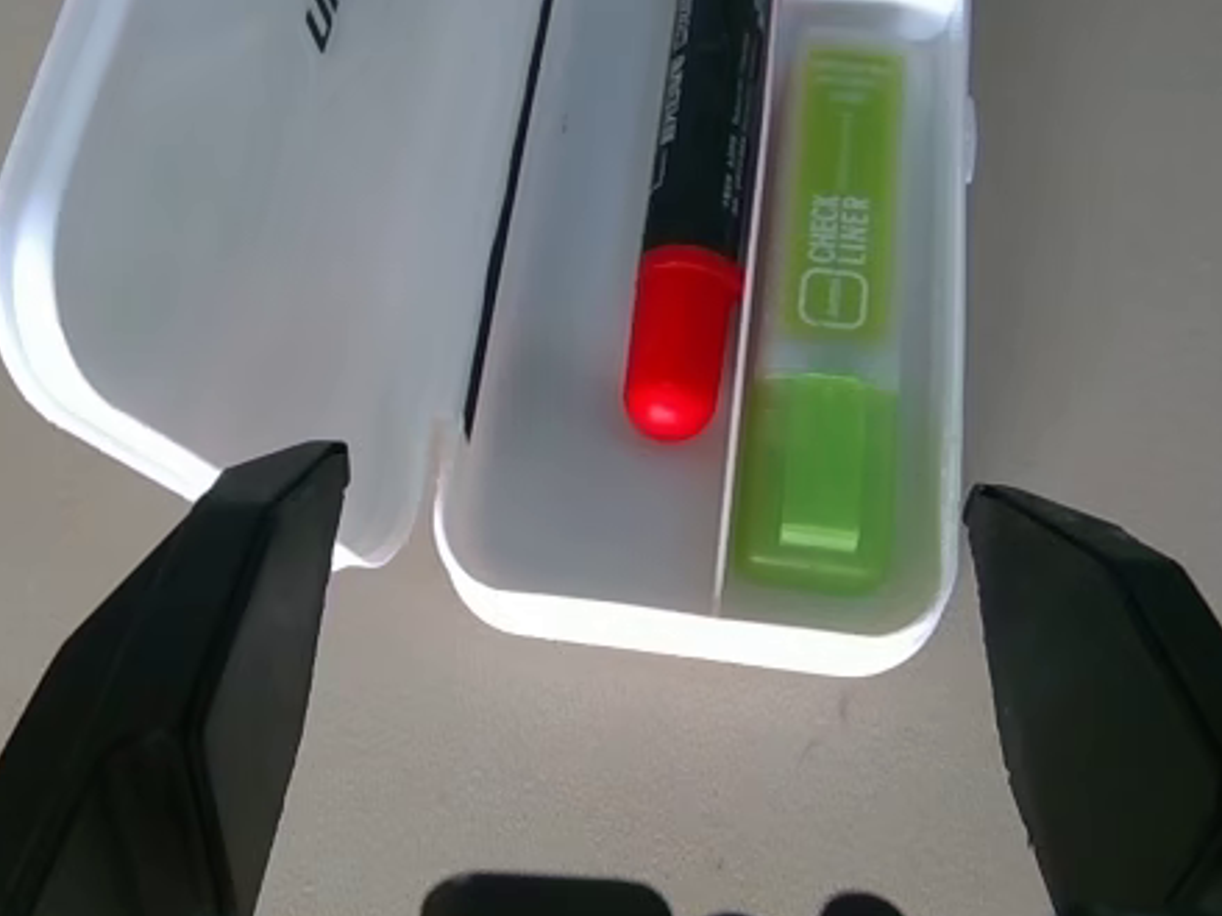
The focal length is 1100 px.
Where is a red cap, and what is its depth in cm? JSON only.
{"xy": [686, 290], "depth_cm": 18.9}
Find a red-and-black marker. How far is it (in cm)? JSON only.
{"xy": [705, 162], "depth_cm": 19.6}
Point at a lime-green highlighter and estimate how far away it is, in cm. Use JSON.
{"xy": [816, 483], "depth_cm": 17.9}
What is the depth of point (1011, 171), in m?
0.22
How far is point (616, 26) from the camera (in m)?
0.23
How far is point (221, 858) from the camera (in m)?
0.08
